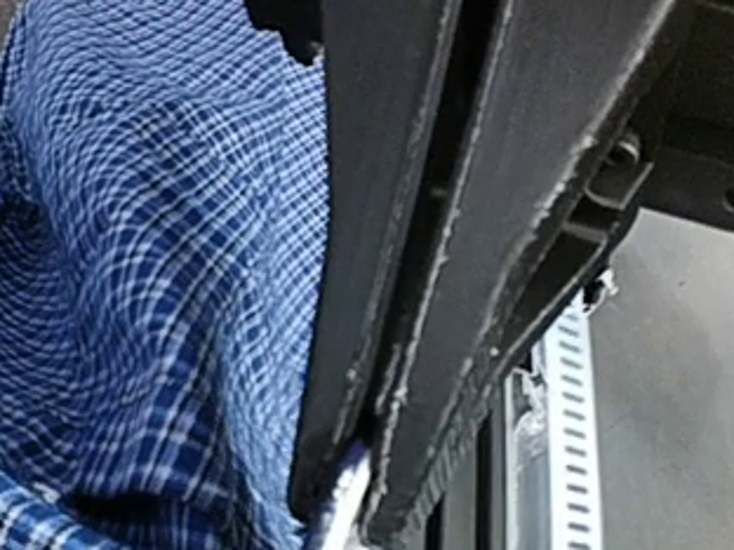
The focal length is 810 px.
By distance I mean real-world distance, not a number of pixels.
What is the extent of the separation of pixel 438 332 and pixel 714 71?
68 mm

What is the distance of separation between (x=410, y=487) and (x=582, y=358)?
16.12 inches

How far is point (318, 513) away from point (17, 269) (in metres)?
0.22

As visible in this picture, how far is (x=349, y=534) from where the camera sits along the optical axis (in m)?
0.09

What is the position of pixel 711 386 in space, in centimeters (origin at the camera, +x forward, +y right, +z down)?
(54.6, 25.0, 7.7)

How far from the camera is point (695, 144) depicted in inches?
5.05

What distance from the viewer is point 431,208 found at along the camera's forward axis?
93 mm

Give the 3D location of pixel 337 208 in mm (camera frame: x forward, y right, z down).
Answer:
(91, -3, -8)

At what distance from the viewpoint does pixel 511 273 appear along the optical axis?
3.39 inches

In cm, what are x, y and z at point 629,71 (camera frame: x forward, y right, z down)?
(8.4, 2.9, -2.2)

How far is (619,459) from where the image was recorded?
0.45m

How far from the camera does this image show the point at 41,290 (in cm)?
26.2

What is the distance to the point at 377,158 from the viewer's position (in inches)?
3.54

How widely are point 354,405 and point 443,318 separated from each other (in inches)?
0.55

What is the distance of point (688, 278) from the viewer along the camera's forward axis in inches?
23.27

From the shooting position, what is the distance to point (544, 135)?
0.09m
